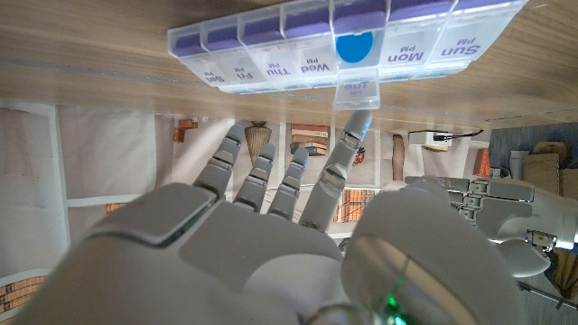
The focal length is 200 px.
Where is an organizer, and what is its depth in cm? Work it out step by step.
Position in the image: (303, 44)
Edge pixels: (171, 55), (481, 55)
Apparent size = 481 − 171 = 310 px
True size ≈ 22.4 cm
Distance from the camera = focal length × true size / apparent size = 200 × 22.4 / 310 = 14.5 cm
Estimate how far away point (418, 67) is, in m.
0.152
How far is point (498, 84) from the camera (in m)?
0.261
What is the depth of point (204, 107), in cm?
42.6
